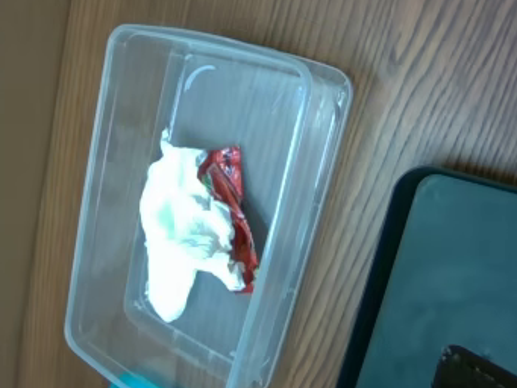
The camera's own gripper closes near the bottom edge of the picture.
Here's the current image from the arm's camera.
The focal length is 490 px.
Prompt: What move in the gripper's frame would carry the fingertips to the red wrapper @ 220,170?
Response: right: 2.2 cm / down: 10.5 cm / forward: 36.1 cm

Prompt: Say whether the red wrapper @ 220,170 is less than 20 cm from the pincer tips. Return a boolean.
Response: false

